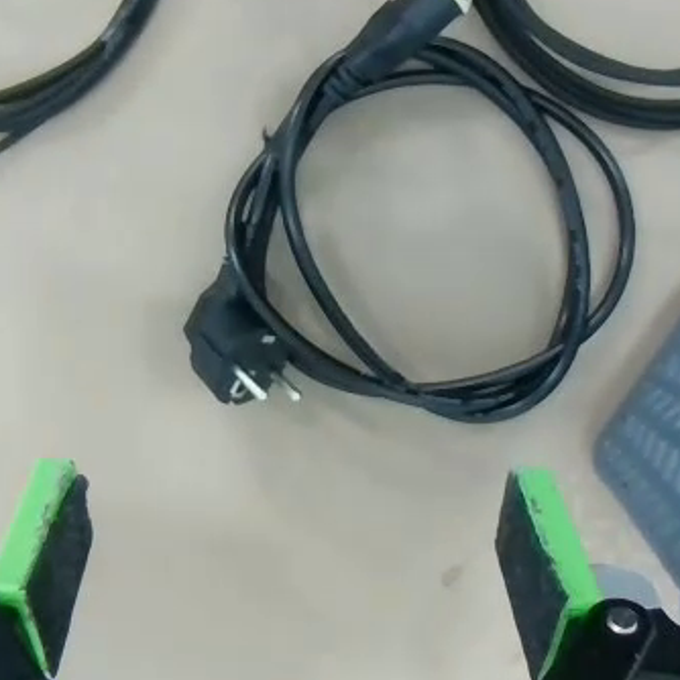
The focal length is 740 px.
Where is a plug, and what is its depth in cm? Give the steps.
Location: (239, 355)
Edges: (198, 374), (267, 327)
Apparent size = √((267 - 198)² + (374 - 327)²) = 83 px
Real size ≈ 3.2 cm
Depth = focal length × real size / apparent size = 740 × 3.2 / 83 = 28.5 cm
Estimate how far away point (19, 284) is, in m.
0.299
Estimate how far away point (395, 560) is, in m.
0.317
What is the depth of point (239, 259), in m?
0.275
